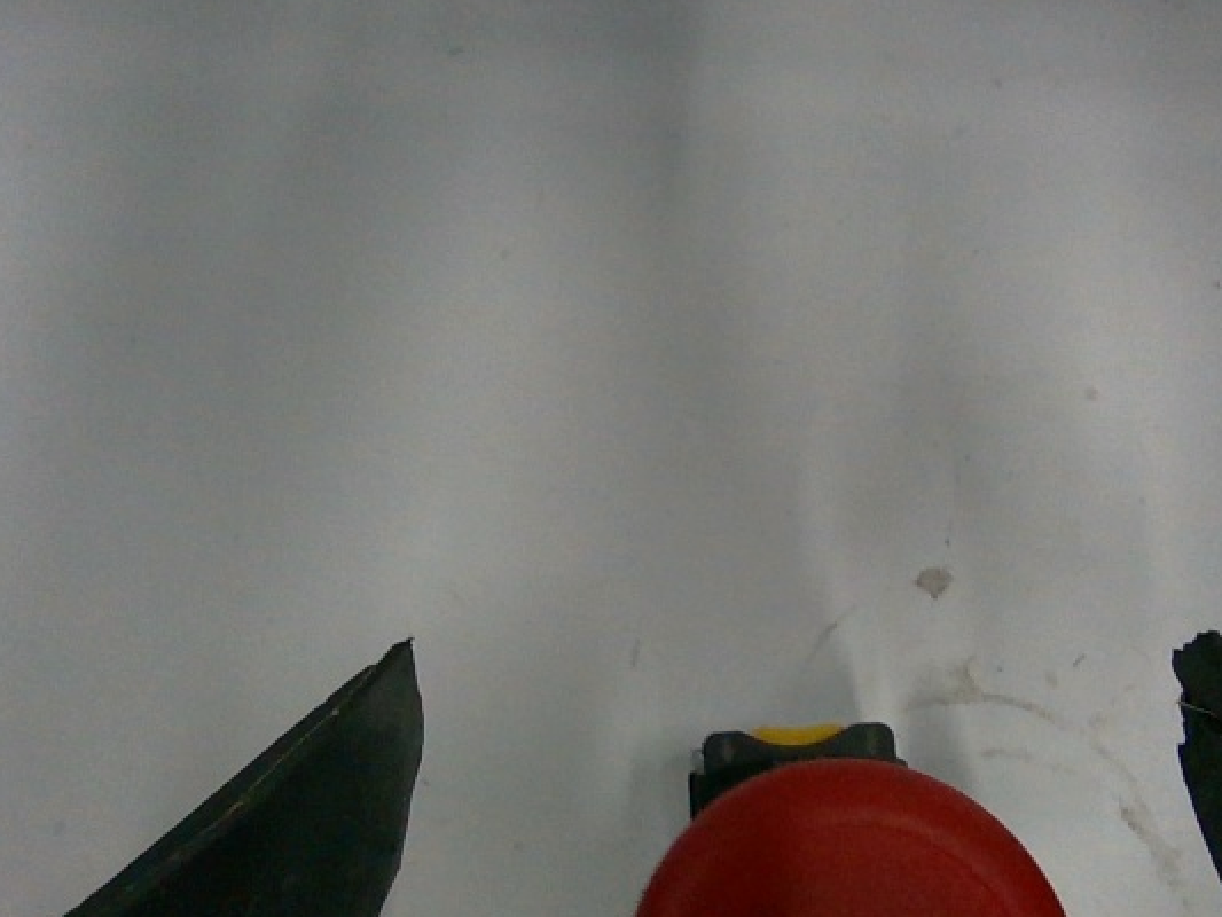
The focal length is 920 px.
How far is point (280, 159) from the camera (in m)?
0.181
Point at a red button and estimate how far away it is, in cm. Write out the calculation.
Position in the image: (856, 897)
Opposite edges: (647, 889), (1051, 889)
Apparent size = 1051 − 647 = 404 px
Physical size ≈ 3.4 cm
Depth = focal length × physical size / apparent size = 920 × 3.4 / 404 = 7.7 cm
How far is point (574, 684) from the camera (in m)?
0.148
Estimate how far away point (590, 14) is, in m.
0.187
